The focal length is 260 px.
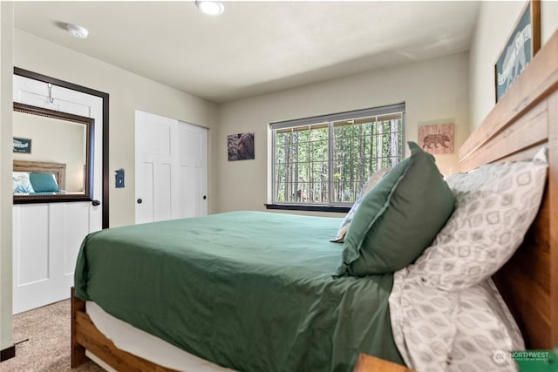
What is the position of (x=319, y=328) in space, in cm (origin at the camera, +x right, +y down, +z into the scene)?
(12, 43, 79)

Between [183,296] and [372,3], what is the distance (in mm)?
2452

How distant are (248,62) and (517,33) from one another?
247 cm

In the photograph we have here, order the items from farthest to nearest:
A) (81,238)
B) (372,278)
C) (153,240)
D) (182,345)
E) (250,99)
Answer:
(250,99), (81,238), (153,240), (182,345), (372,278)

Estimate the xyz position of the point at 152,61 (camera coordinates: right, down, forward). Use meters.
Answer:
(-1.47, -1.45, 3.02)

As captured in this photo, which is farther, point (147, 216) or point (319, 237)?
point (147, 216)

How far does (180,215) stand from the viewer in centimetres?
402

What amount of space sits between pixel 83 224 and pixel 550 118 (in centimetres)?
366

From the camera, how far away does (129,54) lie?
2859 mm

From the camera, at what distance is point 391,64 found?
312 centimetres

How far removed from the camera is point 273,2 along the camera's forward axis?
2.07m

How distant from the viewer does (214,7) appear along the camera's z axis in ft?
6.84

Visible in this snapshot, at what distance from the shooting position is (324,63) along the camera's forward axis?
3090 millimetres

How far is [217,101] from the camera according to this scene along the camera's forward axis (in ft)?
14.7

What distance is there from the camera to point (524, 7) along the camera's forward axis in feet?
3.86

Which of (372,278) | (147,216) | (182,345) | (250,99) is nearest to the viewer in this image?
(372,278)

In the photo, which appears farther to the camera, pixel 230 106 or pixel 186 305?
pixel 230 106

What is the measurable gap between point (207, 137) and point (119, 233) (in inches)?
122

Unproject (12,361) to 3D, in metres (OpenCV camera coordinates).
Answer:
(-1.72, 1.14, 1.68)

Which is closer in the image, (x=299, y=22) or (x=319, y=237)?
(x=319, y=237)

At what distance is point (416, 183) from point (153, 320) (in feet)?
4.06

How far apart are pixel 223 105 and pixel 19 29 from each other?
261 centimetres

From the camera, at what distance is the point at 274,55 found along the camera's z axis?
9.54ft
